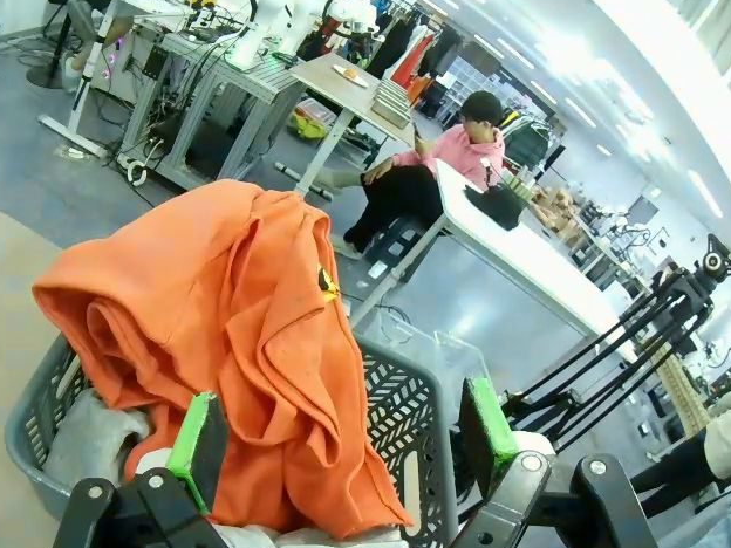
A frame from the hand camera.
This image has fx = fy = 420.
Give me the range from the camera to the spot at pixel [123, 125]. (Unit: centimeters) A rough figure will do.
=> 202 centimeters.
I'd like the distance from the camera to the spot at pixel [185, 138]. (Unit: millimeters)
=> 1746 millimeters.
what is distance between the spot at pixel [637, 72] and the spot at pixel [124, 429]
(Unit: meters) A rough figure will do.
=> 4.66 meters.
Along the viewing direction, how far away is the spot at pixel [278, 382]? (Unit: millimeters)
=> 252 millimeters.
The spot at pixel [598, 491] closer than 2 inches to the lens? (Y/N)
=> N.
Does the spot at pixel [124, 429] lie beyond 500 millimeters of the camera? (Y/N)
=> N.
